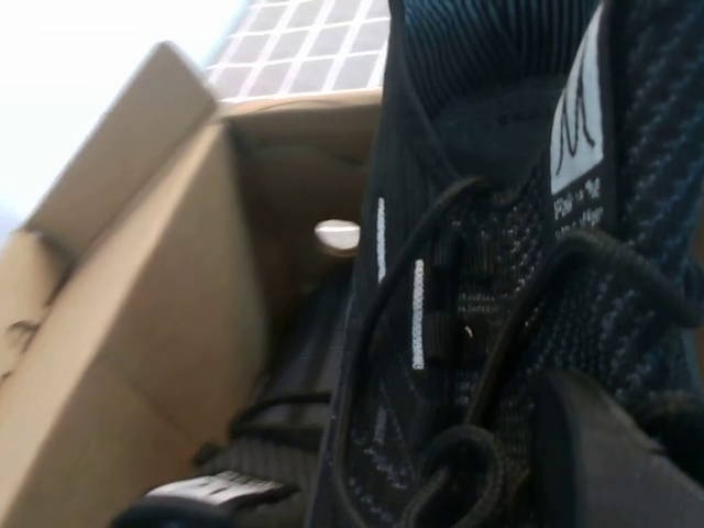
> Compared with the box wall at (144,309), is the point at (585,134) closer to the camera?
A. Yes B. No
A.
